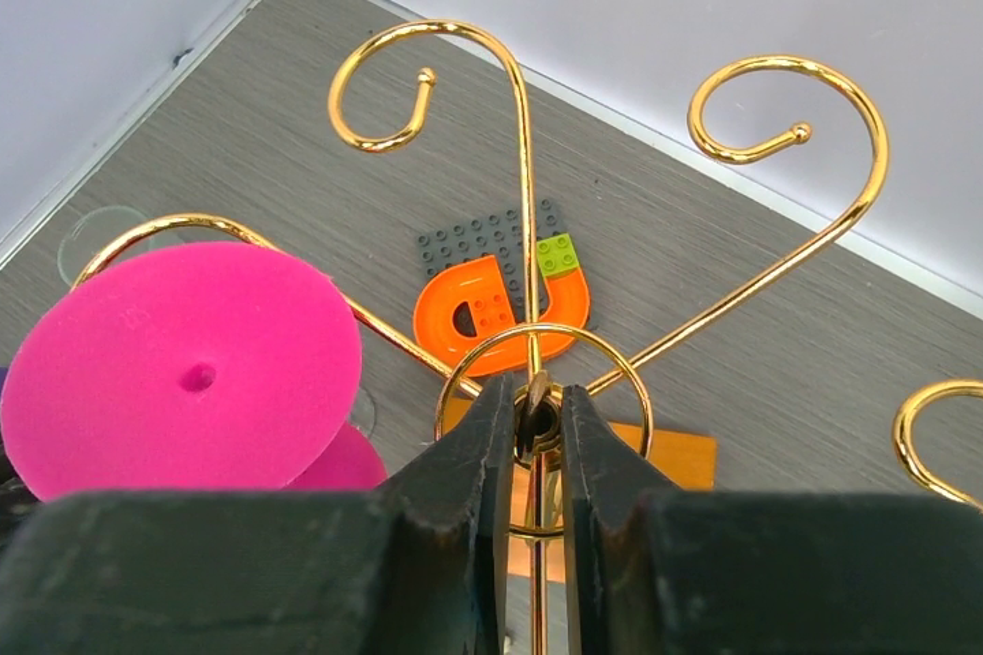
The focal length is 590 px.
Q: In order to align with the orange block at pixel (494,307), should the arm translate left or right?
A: left
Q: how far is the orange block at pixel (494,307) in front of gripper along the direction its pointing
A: roughly 9.2 in
